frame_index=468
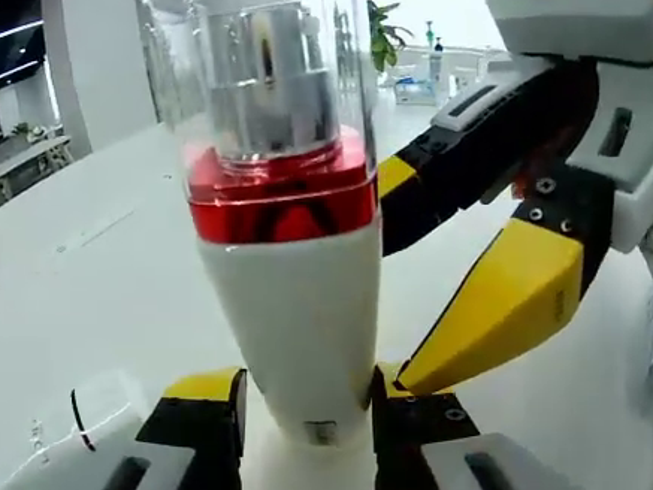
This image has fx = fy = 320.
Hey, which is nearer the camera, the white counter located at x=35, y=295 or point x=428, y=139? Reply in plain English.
Measured from the camera, the closer of the white counter located at x=35, y=295 and point x=428, y=139 is point x=428, y=139.
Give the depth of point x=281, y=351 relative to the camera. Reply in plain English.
From the viewpoint of this photo, point x=281, y=351 is 2.8 in away.
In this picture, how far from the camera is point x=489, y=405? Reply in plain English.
The distance between the lens and point x=489, y=405 is 5.1 in.
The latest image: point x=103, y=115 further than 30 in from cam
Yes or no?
yes
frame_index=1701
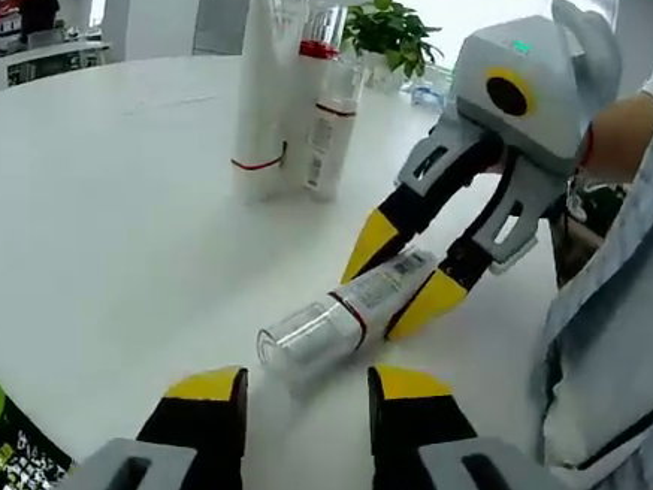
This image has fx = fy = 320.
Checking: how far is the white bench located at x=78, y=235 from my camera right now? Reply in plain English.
The distance between the camera and the white bench located at x=78, y=235 comes out to 6.5 in.
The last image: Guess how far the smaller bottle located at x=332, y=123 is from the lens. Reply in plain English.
Measured from the camera, the smaller bottle located at x=332, y=123 is 8.9 in away.
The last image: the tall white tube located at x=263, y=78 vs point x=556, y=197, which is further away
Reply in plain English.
Between the tall white tube located at x=263, y=78 and point x=556, y=197, the one lying at greater depth is the tall white tube located at x=263, y=78.
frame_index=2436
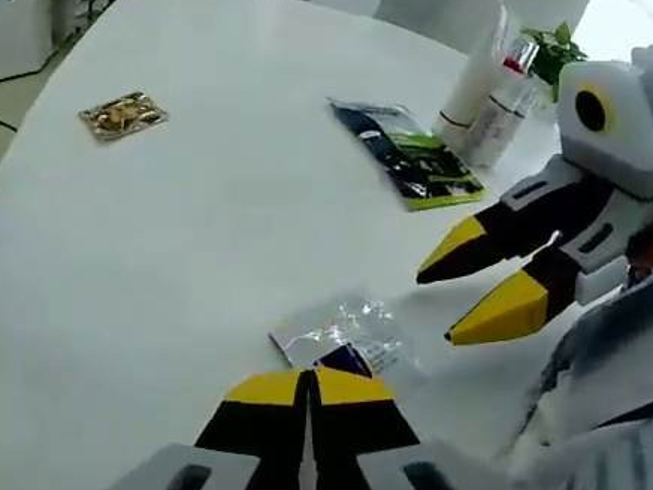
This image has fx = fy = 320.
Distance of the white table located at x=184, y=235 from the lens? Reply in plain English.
Along the camera's viewing axis, the white table located at x=184, y=235 is 6.0 in out.
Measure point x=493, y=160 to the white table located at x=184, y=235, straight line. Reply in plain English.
The real-world distance between point x=493, y=160 and the white table located at x=184, y=235 is approximately 13.3 in.
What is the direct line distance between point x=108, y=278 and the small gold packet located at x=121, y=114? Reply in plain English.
The distance separating point x=108, y=278 and the small gold packet located at x=121, y=114 is roughly 6.0 in.
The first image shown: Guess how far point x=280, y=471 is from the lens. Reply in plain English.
The depth of point x=280, y=471 is 4.5 in.
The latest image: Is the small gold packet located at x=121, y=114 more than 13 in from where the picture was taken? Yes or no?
no
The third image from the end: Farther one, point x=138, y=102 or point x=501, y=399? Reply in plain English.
For point x=138, y=102 versus point x=501, y=399, the deeper object is point x=138, y=102.
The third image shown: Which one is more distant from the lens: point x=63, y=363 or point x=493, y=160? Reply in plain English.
Of the pair point x=63, y=363 and point x=493, y=160, the one farther out is point x=493, y=160.
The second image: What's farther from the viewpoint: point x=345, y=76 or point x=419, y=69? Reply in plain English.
Comparing how far point x=345, y=76 and point x=419, y=69 are from the camera, the farther is point x=419, y=69.
